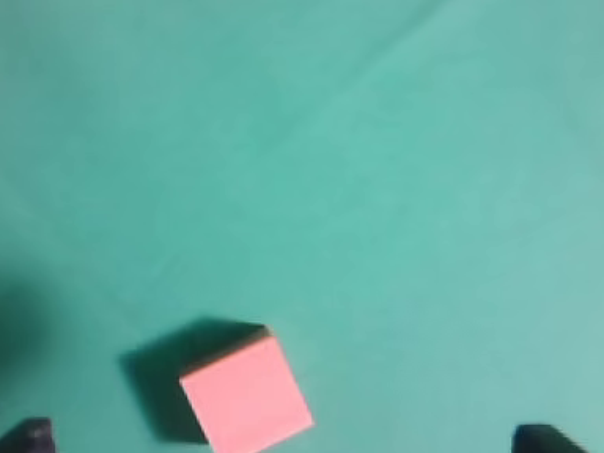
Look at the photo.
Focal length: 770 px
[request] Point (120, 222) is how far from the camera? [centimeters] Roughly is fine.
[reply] 24cm
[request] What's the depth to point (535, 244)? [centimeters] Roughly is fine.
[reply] 25cm
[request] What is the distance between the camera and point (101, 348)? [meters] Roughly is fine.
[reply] 0.24m
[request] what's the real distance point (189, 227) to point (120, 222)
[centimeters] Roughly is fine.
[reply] 2cm
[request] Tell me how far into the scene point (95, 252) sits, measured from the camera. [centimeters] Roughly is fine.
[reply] 24cm
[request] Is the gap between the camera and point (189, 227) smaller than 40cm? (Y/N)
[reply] Y
